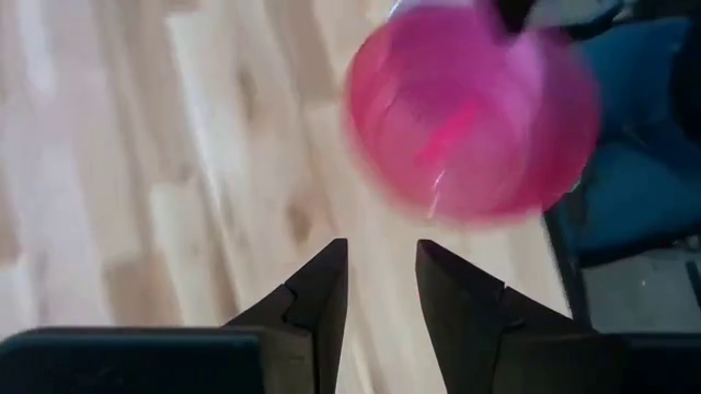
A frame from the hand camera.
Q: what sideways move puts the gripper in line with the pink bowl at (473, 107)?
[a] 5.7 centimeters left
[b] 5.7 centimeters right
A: b
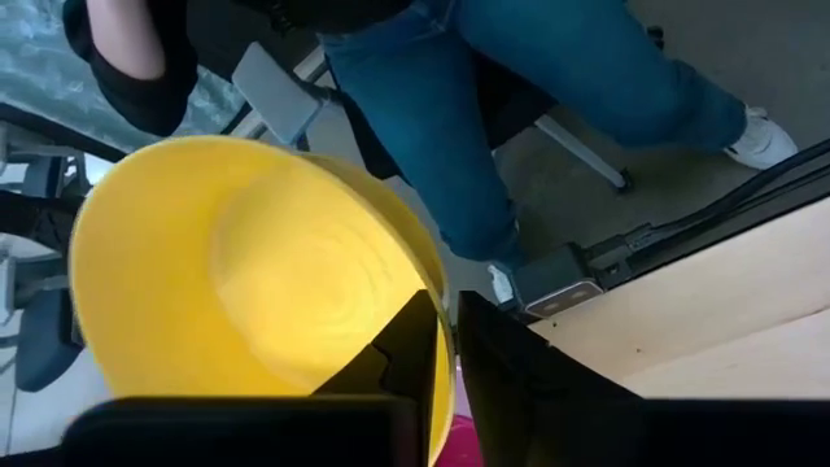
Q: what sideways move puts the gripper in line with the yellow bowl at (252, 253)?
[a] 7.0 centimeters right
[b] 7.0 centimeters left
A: b
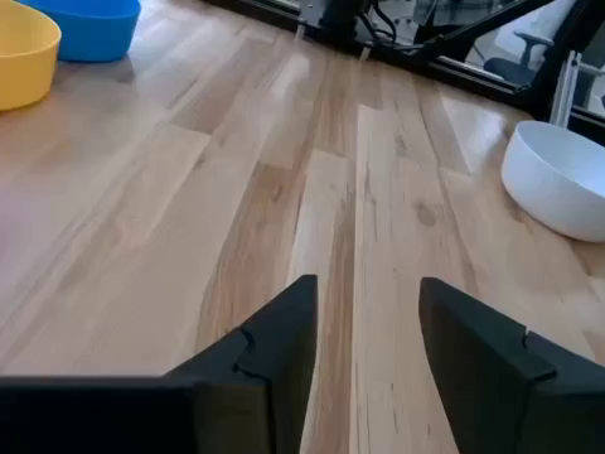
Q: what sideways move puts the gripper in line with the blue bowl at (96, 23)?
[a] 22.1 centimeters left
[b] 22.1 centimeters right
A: a
